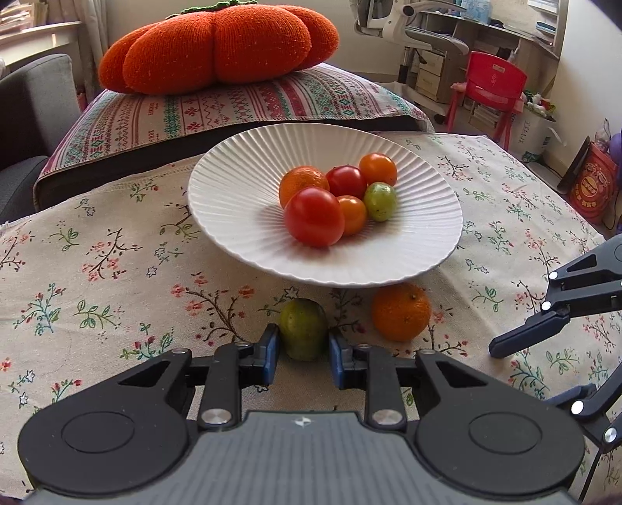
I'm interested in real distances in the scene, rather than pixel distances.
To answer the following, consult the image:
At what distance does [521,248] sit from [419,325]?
19.1 cm

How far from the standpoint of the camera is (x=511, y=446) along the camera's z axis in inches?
1.54

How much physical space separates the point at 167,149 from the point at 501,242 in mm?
367

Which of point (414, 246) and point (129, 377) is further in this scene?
point (414, 246)

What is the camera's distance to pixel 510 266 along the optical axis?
0.222 metres

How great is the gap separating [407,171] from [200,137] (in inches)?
8.67

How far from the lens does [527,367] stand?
15.2 cm

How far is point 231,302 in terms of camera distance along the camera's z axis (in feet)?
0.595

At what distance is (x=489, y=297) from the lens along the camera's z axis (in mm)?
194

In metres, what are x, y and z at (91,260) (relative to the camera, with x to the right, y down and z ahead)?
(-0.174, -0.004, 0.193)

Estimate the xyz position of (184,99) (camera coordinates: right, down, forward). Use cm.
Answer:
(-15.0, -21.2, 30.4)

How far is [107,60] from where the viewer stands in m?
0.255

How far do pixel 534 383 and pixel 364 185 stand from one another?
0.680ft

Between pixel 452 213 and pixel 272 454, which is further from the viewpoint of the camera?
pixel 452 213

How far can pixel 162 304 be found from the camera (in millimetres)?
176

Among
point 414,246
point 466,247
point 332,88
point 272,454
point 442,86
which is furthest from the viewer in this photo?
point 442,86

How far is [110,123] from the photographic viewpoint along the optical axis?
264mm

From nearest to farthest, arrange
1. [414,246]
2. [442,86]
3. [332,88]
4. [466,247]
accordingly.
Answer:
[414,246] < [466,247] < [332,88] < [442,86]

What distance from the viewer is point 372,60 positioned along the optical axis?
1774 millimetres

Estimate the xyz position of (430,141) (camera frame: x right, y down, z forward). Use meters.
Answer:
(0.192, -0.185, 0.374)

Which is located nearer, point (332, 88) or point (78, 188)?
point (78, 188)

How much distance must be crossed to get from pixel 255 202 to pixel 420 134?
307 mm

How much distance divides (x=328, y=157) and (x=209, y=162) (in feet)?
0.388
